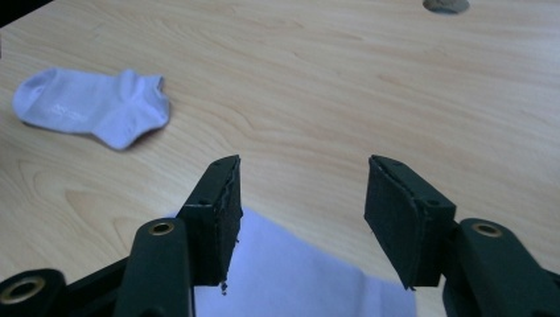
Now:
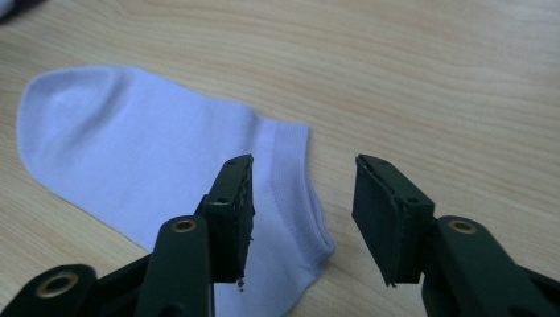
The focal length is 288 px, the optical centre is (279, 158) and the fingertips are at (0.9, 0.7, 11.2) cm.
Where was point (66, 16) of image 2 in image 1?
[179, 146]
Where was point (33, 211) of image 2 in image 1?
out of view
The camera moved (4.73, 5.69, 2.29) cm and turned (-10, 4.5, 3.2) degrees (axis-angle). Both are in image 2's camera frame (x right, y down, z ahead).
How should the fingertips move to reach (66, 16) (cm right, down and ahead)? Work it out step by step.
Match in image 1: (179, 146)
Lens distortion: small
Without the rotation = (179, 146) rotated by (10, -4.5, -3.2) degrees = (148, 100)
Shift in y = 100 - 16 = 84 px
Pixels from centre = 100 - 158 = -58 px
Depth = (focal length * move down - pixels from centre * move ahead) / shift = (288 * 5.69 - (-58) * 2.29) / 84 = (1638.72 - (-132.82)) / 84 = 1771.54 / 84 = 21.1 cm
Right of the camera: about -15.8 cm
Down from the camera: about -10.5 cm
From the fingertips = (right, down, depth) - fingertips = (-15.8, -10.5, 21.1) - (0.9, 0.7, 11.2) = (-16.7, -11.2, 9.9) cm
Between the fingers? no
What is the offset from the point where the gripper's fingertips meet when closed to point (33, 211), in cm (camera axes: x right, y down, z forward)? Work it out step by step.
Match in image 1: out of view, so can't triangulate
Depth by eye: about 13.9 cm
Right of the camera = (x - centre x) * depth / focal length = (33 - 279) * 13.9 / 288 = -11.9 cm
Down from the camera = (y - centre y) * depth / focal length = (211 - 158) * 13.9 / 288 = 2.6 cm
From the fingertips = (right, down, depth) - fingertips = (-11.9, 2.6, 13.9) - (0.9, 0.7, 11.2) = (-12.8, 1.9, 2.7) cm
Between the fingers? no
